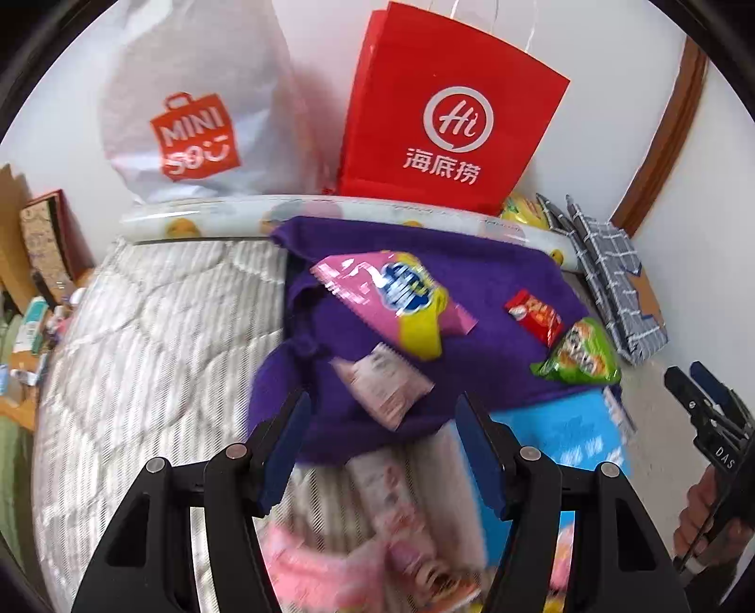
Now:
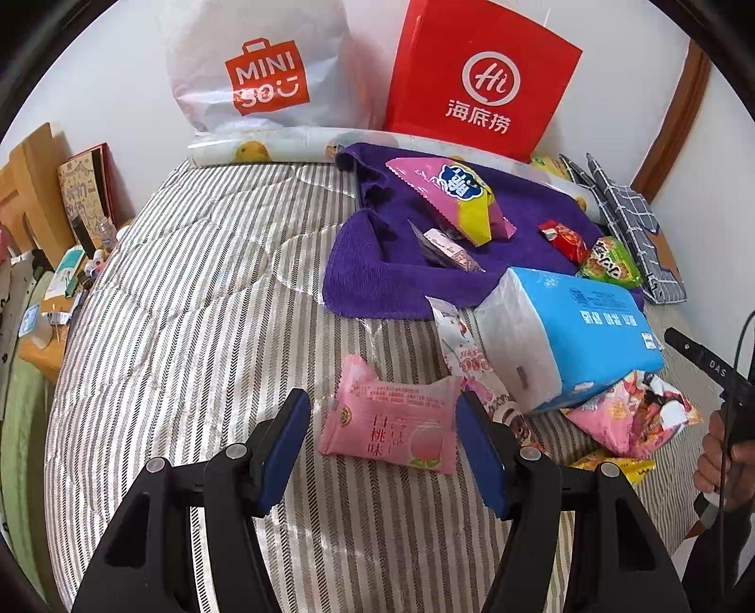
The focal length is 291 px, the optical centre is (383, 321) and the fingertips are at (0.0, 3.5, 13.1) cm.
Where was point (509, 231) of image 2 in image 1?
[468, 326]
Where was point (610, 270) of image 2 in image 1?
[584, 365]
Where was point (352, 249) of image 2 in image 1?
[272, 392]
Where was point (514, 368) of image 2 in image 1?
[446, 524]
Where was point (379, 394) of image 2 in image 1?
[300, 564]
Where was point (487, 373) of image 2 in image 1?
[414, 533]
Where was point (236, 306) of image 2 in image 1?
[167, 445]
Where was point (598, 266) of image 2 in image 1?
[570, 360]
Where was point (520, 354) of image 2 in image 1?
[452, 516]
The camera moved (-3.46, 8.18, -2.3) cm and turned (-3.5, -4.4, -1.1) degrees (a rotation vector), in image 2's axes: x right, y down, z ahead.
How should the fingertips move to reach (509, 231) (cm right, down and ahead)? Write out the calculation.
Match in image 1: (468, 326)
Lens distortion: too large to triangulate
Depth ≈ 26.5 cm
Right of the camera ≈ 12.8 cm
Down from the camera ≈ -9.2 cm
From the fingertips = (right, down, depth) - fingertips = (12.8, -9.2, 26.5) - (0.0, 3.5, 13.1) = (12.8, -12.7, 13.4) cm
Between the fingers? no
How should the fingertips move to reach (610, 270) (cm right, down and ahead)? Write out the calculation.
Match in image 1: (584, 365)
Lens distortion: too large to triangulate
Depth ≈ 22.5 cm
Right of the camera ≈ 23.1 cm
Down from the camera ≈ -5.2 cm
From the fingertips = (right, down, depth) - fingertips = (23.1, -5.2, 22.5) - (0.0, 3.5, 13.1) = (23.1, -8.7, 9.4) cm
Between the fingers? no
